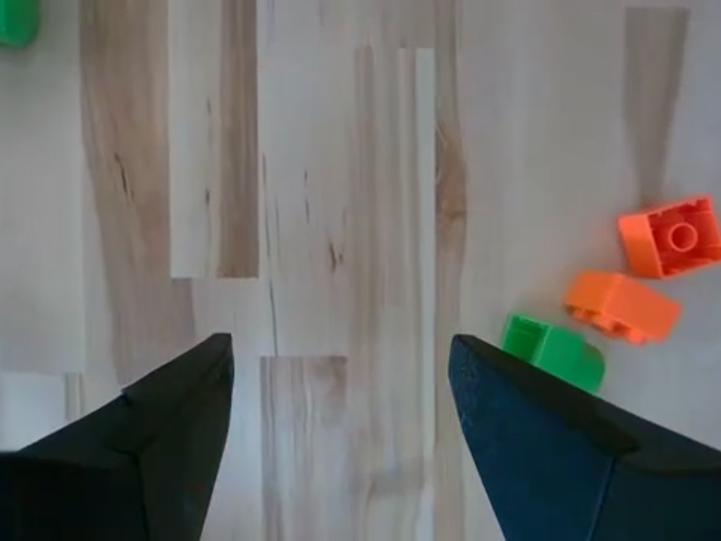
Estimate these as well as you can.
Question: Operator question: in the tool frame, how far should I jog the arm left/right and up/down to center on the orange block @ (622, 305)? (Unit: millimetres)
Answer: Move 128 mm right and 30 mm down.

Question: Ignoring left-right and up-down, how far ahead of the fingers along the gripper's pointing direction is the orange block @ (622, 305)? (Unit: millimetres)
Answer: 99 mm.

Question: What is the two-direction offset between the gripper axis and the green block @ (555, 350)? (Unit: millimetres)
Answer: It's 99 mm right and 49 mm down in the gripper's frame.

